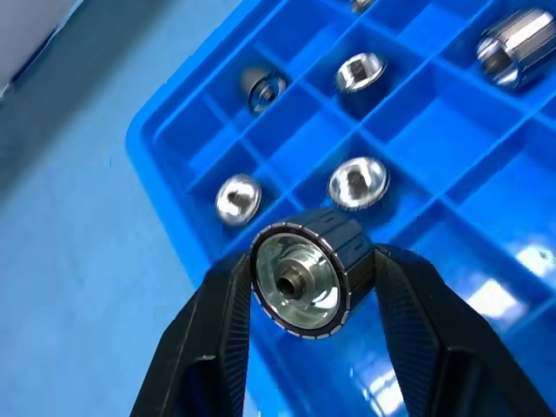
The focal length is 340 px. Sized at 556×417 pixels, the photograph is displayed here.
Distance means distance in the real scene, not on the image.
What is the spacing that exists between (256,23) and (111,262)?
21.6cm

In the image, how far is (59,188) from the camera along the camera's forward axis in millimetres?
354

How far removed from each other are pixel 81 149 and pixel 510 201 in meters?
0.379

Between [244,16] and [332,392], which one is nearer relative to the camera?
[332,392]

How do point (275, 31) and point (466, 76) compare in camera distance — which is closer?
point (466, 76)

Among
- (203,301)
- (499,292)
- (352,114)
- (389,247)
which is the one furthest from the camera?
(352,114)

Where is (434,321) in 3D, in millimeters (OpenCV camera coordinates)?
(31, 22, 67)

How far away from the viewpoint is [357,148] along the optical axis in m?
0.185

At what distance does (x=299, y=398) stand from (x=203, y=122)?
18.4 cm

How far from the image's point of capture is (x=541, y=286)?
0.415ft

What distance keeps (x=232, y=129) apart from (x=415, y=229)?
0.477 ft

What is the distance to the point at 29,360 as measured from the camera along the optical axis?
11.56 inches

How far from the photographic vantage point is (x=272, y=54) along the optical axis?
23.2cm

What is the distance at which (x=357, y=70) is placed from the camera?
0.195m

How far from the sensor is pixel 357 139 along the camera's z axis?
0.182 m

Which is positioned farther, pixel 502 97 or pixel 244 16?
pixel 244 16

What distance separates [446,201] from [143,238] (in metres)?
0.221

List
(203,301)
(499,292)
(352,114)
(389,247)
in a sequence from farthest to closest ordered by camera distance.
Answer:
(352,114) → (499,292) → (389,247) → (203,301)

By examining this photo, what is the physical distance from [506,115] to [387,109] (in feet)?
0.178

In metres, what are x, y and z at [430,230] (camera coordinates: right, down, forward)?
(0.074, 0.009, 0.167)

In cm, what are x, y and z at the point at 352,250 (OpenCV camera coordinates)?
(2.1, 1.1, 10.0)

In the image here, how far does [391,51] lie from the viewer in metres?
0.193

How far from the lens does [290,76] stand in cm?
23.3
